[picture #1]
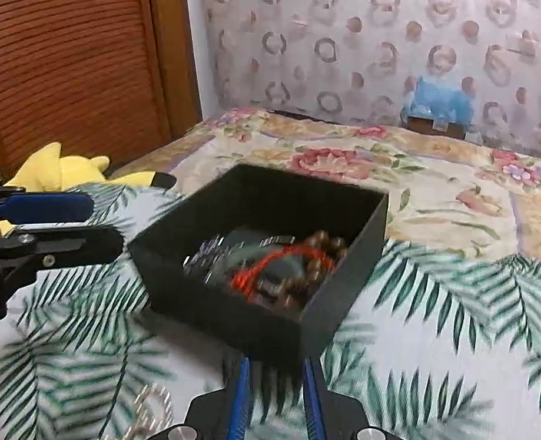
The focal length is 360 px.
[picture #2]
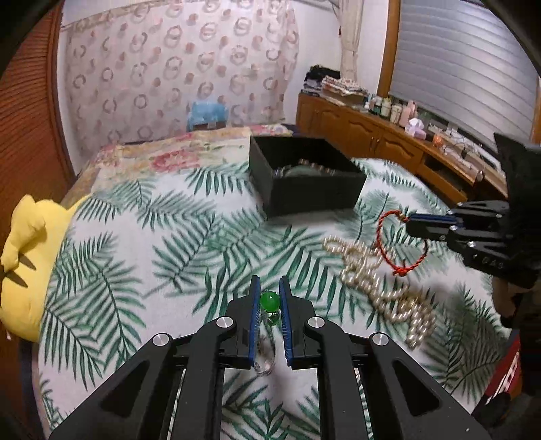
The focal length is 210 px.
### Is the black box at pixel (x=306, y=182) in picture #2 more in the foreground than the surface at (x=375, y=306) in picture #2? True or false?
False

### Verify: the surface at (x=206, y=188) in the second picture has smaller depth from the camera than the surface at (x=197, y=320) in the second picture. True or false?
False

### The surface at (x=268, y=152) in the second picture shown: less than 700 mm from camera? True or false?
True

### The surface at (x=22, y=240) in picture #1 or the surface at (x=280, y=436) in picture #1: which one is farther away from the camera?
surface at (x=280, y=436) in picture #1

